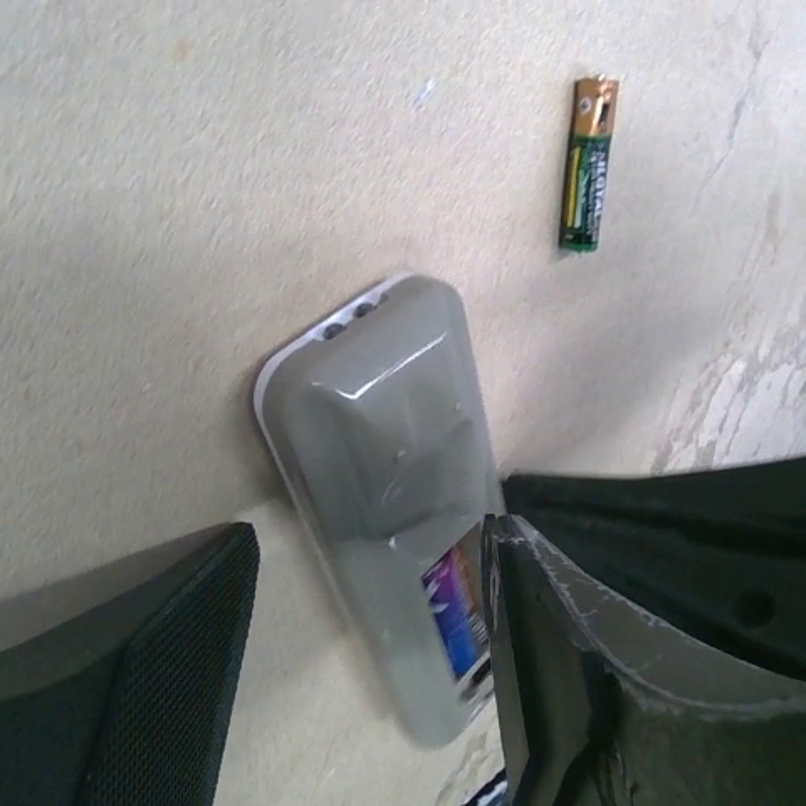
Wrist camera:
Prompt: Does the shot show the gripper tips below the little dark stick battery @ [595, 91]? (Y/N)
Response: Y.

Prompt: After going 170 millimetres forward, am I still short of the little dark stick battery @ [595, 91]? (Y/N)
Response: N.

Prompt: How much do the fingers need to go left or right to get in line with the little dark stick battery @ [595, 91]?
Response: 0.052 metres to the right.

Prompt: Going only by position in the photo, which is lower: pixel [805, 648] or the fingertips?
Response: Pixel [805, 648].

